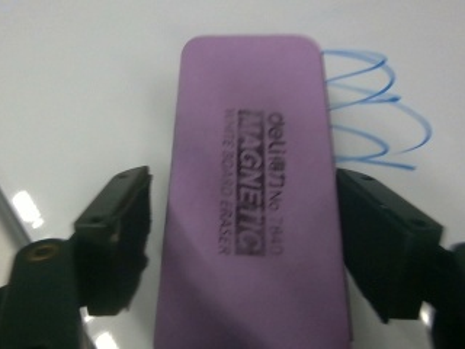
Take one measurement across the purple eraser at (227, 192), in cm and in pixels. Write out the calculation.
Physical size ≈ 4.4 cm
Edges: (169, 192), (334, 192)
Size in pixels = 334 − 169 = 165 px
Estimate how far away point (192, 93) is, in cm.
9.2
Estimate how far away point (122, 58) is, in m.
0.154
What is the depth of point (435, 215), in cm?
11.8
